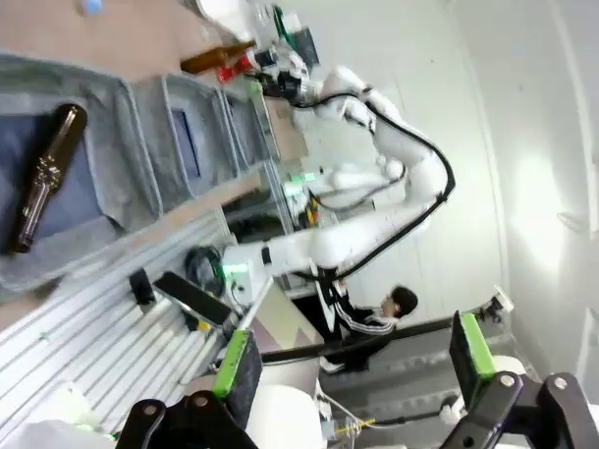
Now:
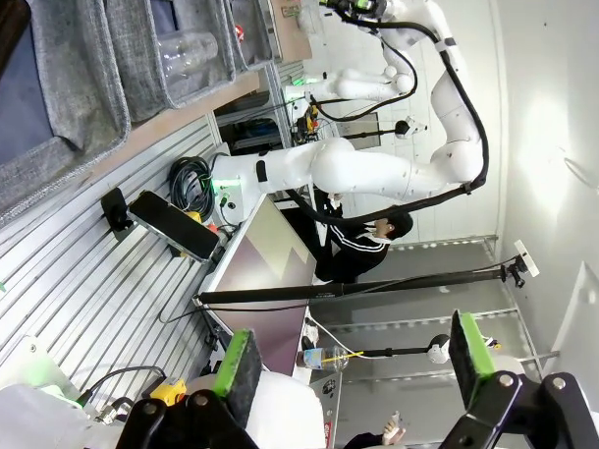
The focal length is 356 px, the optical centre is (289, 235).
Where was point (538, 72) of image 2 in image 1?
[520, 135]
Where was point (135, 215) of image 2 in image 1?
[159, 289]
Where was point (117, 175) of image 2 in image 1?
[142, 259]
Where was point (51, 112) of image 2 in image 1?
[99, 196]
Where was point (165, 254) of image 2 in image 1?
[183, 330]
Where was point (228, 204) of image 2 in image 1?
[238, 287]
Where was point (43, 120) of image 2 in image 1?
[93, 202]
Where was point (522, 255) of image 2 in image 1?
[495, 295]
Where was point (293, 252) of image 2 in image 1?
[300, 332]
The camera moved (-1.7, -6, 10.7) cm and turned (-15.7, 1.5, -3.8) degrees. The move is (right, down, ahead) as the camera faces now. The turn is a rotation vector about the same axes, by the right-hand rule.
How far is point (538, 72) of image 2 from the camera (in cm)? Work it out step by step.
Match in image 1: (520, 135)
Lens distortion: too large to triangulate
Estimated depth ≈ 211.8 cm
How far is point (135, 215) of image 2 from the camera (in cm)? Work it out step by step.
Match in image 1: (159, 289)
Lens distortion: too large to triangulate
Estimated depth ≈ 54.8 cm
